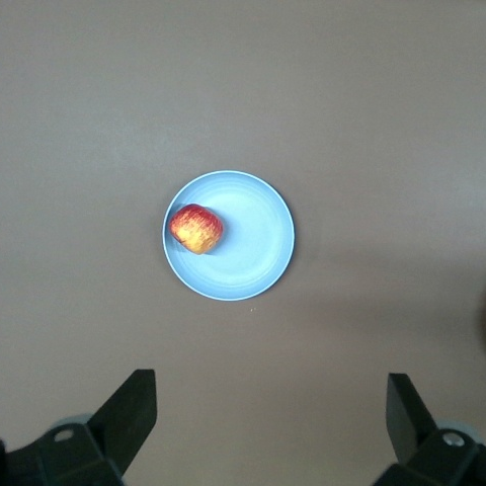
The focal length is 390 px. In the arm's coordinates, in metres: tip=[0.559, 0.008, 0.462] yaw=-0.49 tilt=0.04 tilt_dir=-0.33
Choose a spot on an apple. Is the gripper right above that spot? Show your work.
Apple: pixel (195, 227)
Spot straight below the gripper: (278, 264)
Gap right in the picture ~ -0.114 m
Gap up in the picture ~ 0.061 m
Picture right, in the arm's axes = (cos(yaw), sin(yaw)) = (cos(-0.49), sin(-0.49)) = (0.882, -0.471)
Picture up, in the arm's axes = (-sin(yaw), cos(yaw)) = (0.471, 0.882)
Move = gap right * picture right + gap up * picture up = -0.114 * (0.882, -0.471) + 0.061 * (0.471, 0.882) = (-0.072, 0.107) m
New position = tip + move = (0.559, 0.008) + (-0.072, 0.107) = (0.487, 0.115) m
Length of the move = sqrt((-0.072)**2 + 0.107**2) = 0.129 m
Lined up (within 0.02 m)? 0.129 >= 0.02, so no
